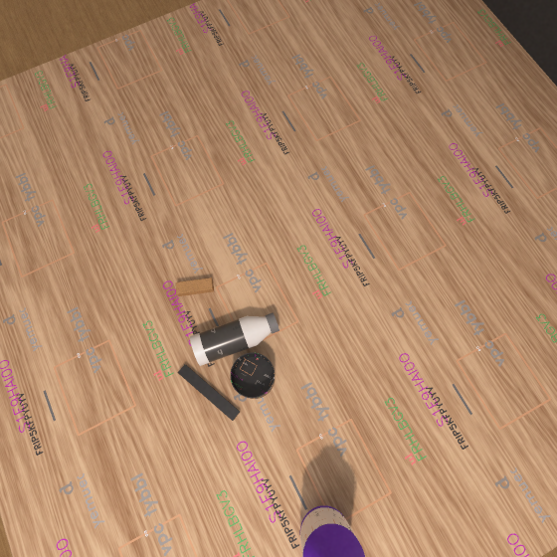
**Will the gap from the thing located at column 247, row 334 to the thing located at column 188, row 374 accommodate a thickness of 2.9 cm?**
No

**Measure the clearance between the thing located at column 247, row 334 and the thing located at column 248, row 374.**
0.9 cm

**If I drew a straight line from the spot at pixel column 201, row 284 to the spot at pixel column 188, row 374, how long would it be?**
14.0 cm

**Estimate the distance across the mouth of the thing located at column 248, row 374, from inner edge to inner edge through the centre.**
6.2 cm

